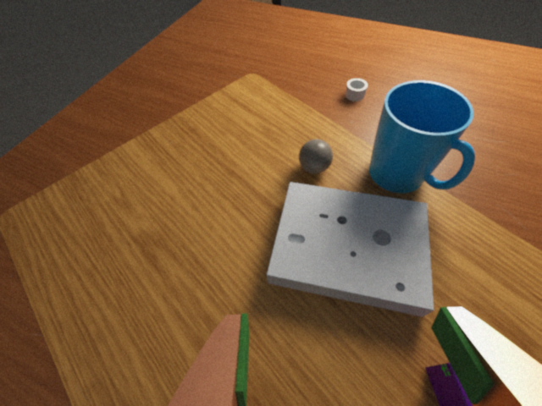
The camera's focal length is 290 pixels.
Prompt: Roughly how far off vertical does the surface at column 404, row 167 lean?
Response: 4°

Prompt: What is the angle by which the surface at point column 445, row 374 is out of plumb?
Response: 0°

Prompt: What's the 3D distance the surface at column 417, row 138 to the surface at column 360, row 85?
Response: 22 cm

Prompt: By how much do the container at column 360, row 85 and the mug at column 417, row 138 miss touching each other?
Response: 11 cm

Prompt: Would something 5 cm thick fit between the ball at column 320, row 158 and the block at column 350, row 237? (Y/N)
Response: N

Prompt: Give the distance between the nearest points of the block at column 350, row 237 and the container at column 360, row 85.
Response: 19 cm

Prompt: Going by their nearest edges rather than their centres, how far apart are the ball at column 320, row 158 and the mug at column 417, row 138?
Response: 5 cm

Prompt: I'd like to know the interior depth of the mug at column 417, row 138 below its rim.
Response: 9 cm

